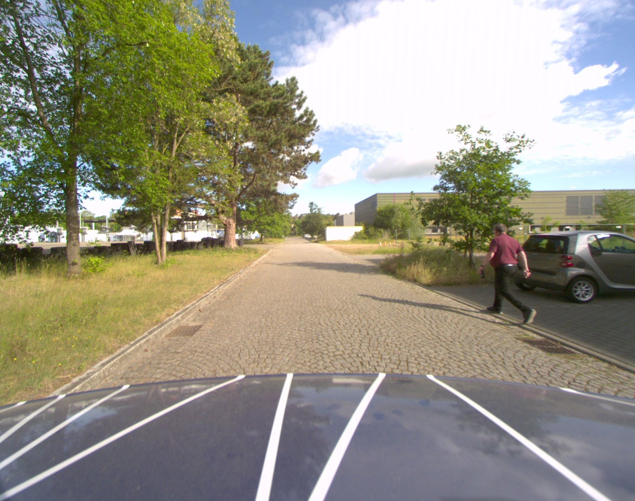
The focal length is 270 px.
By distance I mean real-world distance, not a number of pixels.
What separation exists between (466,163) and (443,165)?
38.3 inches

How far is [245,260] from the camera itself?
1520 cm

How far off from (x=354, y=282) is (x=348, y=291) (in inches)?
61.3

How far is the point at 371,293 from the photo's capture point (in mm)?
7958

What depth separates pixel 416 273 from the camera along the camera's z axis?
390 inches

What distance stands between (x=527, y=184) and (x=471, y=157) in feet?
6.24

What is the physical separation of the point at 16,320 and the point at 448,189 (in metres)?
12.9

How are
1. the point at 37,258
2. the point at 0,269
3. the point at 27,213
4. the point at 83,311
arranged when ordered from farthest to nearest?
the point at 37,258, the point at 0,269, the point at 27,213, the point at 83,311

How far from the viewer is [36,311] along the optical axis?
4750 mm

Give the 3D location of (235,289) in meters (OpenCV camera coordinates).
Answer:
(-2.69, 1.27, 8.63)

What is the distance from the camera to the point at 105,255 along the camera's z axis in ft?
41.4

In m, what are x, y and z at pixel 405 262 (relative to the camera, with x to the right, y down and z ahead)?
(3.78, 0.53, 12.43)

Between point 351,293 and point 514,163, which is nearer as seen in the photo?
point 351,293

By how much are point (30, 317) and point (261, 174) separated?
10.2 meters

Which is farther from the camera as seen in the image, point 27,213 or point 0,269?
point 0,269

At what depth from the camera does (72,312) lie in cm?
454

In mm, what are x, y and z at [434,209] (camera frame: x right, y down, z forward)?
(4309, -1556, 10630)

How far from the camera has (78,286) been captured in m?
6.69

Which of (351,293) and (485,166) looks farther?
(485,166)

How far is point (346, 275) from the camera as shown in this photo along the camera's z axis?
1125 cm

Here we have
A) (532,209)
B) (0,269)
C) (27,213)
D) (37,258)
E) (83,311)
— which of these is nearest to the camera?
(83,311)

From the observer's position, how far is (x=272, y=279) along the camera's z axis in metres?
10.1

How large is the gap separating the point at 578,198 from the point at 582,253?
7938 centimetres
